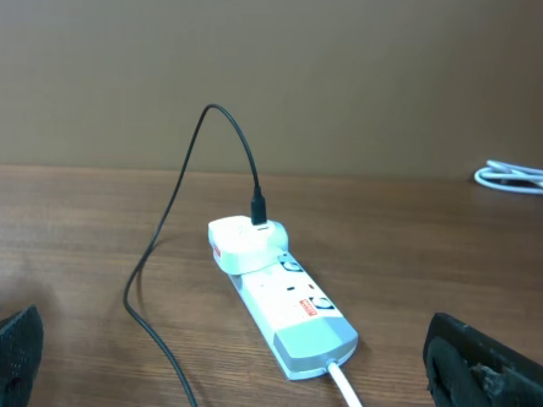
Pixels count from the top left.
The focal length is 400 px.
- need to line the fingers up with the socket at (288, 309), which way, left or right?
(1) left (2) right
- (2) right
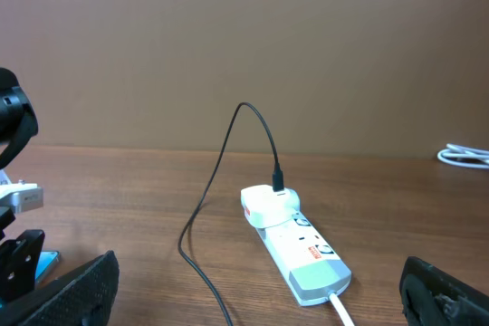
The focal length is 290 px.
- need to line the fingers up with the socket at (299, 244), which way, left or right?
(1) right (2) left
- (1) right
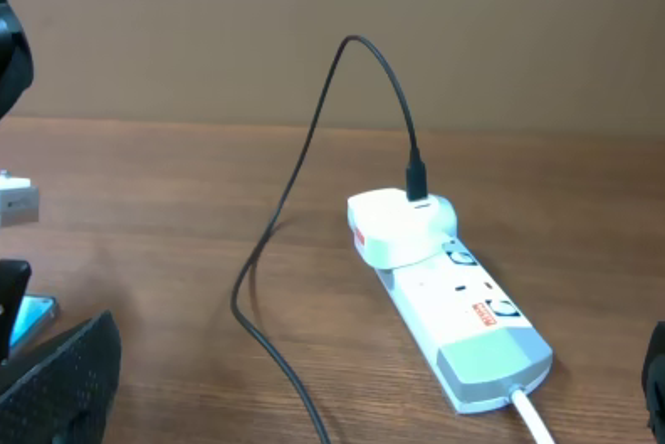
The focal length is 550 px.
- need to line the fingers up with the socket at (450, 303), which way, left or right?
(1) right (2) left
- (1) right
